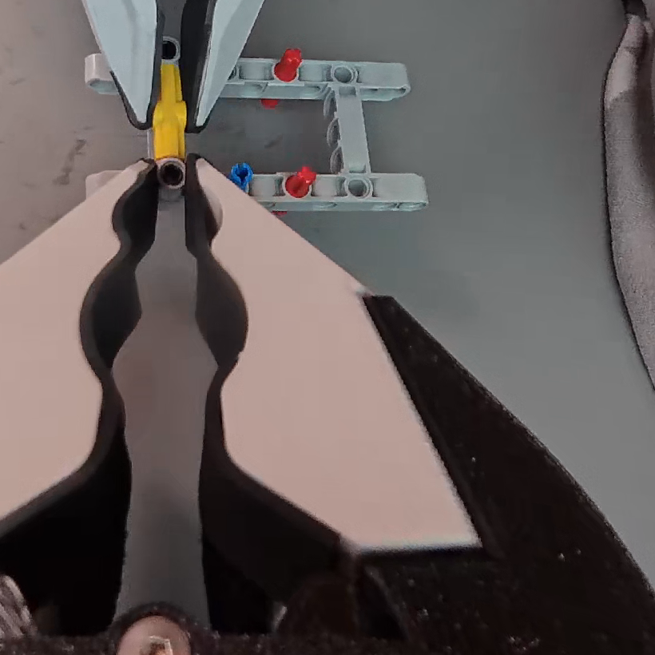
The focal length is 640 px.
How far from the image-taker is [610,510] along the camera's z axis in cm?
20.2

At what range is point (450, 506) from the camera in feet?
0.249

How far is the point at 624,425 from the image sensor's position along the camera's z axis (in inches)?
8.28

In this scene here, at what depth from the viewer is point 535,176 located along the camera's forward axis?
8.75 inches

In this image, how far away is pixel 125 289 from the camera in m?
0.099

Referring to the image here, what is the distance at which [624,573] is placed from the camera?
7.4 centimetres
